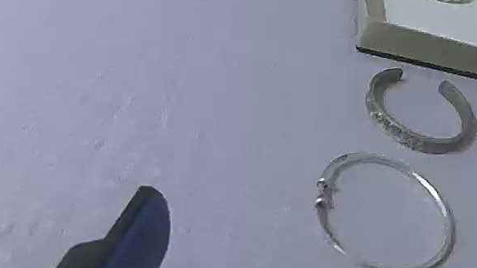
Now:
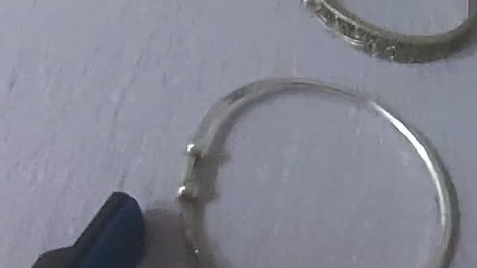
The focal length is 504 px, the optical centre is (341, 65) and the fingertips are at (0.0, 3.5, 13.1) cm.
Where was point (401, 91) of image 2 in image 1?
[423, 166]
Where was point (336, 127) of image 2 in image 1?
[389, 179]
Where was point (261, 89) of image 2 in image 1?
[345, 160]
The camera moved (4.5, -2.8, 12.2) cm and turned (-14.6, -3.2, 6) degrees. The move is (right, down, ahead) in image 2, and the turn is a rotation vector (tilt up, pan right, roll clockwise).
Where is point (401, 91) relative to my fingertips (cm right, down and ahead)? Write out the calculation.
In image 1: (423, 166)
Lens distortion: small
With the camera's turn undone = (423, 166) rotated by (14.6, 3.2, -6) degrees = (454, 26)
Disparity in y = 26 - 91 = -65 px
Pixels from centre = 26 - 65 = -39 px
Depth = (focal length * move down - pixels from centre * move ahead) / disparity = (504 * (-2.8) - (-39) * 12.2) / (-65) = (-1411.2 - (-475.8)) / (-65) = -935.4 / (-65) = 14.4 cm
Right of the camera = (x - centre x) * depth / focal length = (401 - 341) * 14.4 / 504 = 1.7 cm
Down from the camera = (y - centre y) * depth / focal length = (91 - 65) * 14.4 / 504 = 0.7 cm
Offset = (right, down, depth) - fingertips = (1.7, 0.7, 14.4) - (0.0, 3.5, 13.1) = (1.7, -2.8, 1.3) cm
Between the fingers? no
